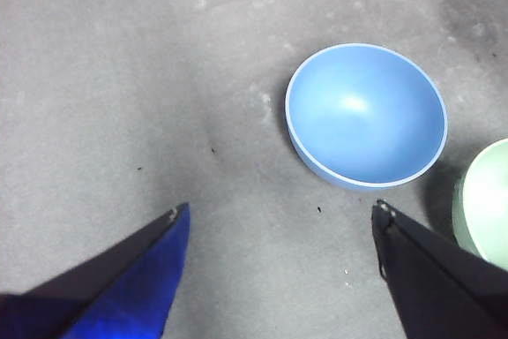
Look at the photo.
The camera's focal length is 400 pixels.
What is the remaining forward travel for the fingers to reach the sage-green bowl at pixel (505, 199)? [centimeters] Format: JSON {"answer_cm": 25.1}
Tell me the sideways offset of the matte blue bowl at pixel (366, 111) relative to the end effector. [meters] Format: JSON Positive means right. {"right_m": 0.092}
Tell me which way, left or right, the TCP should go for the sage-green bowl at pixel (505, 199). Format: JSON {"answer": "right"}
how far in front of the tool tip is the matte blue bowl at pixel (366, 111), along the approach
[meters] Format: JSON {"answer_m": 0.302}
